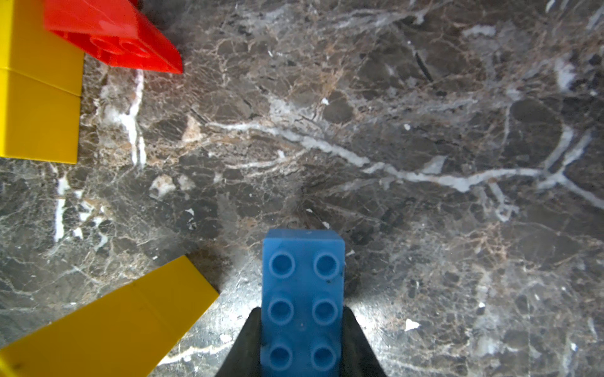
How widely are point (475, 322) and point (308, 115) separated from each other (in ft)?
0.47

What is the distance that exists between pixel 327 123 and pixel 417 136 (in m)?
0.05

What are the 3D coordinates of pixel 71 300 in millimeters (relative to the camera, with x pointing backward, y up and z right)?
(-136, -64, -147)

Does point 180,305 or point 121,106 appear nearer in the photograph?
point 180,305

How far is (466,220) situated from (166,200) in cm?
17.2

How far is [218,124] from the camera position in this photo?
123 millimetres

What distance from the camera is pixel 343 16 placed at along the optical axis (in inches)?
4.54

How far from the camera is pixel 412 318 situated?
0.12 metres

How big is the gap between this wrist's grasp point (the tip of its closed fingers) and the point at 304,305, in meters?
0.02

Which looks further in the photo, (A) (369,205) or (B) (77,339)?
(A) (369,205)

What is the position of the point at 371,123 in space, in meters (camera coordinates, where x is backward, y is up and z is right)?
(-0.117, 0.036, 0.040)

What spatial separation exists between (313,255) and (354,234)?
0.05 meters

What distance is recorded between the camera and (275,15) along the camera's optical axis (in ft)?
0.39

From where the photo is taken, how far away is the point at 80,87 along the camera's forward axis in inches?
5.05

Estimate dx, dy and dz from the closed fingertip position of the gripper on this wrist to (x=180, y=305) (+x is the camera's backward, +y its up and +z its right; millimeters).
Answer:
(-7, 0, -58)

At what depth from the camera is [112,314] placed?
0.256 feet

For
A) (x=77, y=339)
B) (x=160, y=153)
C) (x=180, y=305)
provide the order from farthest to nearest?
(x=160, y=153) > (x=180, y=305) > (x=77, y=339)

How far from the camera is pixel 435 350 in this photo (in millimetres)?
120

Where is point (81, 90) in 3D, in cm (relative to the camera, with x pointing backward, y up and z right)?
(-12.9, 5.9, -13.2)

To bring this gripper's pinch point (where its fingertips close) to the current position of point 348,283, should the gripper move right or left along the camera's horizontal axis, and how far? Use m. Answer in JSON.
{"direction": "right", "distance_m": 0.028}

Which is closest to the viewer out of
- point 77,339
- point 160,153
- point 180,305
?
point 77,339

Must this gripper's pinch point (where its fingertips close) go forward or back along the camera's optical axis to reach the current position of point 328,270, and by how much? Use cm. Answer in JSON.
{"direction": "back", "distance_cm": 1.7}

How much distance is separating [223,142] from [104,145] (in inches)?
2.97

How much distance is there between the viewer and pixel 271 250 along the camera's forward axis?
3.06 inches

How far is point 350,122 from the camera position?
11.8 cm

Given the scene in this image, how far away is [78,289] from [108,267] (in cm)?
2.6
